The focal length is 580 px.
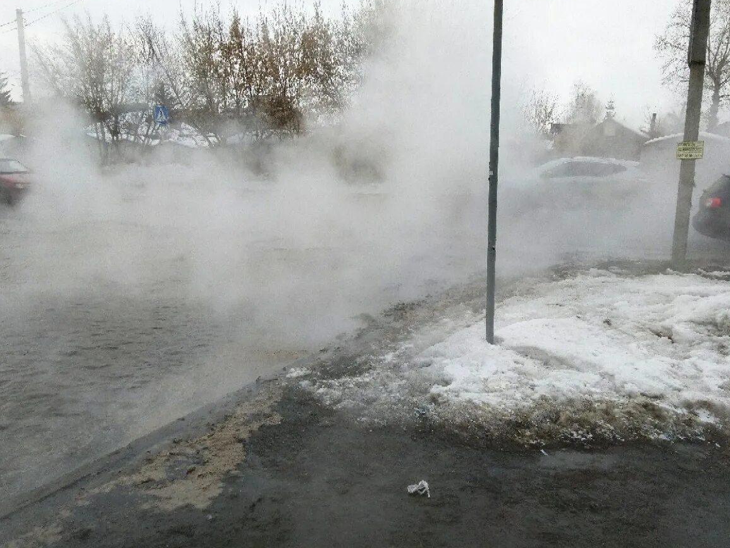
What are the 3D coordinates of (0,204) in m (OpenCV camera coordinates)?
(-8.94, -1.70, 14.43)

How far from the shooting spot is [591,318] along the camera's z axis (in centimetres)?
437

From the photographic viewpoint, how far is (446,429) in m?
2.99

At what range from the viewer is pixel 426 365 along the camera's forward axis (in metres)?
3.75

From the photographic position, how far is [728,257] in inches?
306

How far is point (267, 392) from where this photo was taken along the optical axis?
3.51m

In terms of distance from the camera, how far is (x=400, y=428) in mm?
3016

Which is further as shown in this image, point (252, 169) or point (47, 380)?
point (252, 169)

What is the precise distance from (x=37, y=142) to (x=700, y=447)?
17340 millimetres

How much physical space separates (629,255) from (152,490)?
23.0ft

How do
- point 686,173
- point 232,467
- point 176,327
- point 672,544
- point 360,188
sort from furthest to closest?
1. point 360,188
2. point 686,173
3. point 176,327
4. point 232,467
5. point 672,544

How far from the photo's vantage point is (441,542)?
2.15m

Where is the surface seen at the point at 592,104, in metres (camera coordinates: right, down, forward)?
(11.87, -8.82, 30.24)

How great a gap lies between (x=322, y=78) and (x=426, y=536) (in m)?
11.0

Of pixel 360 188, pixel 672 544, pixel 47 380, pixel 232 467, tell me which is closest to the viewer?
pixel 672 544

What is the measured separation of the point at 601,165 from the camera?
11.3 m

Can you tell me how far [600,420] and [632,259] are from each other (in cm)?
487

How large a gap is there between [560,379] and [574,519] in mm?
1162

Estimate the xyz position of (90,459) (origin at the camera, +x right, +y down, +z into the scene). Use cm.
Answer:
(-138, 93, 292)

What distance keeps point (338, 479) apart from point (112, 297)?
4143mm

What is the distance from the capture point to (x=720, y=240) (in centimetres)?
873

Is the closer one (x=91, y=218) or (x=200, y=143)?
(x=91, y=218)

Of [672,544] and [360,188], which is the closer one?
[672,544]
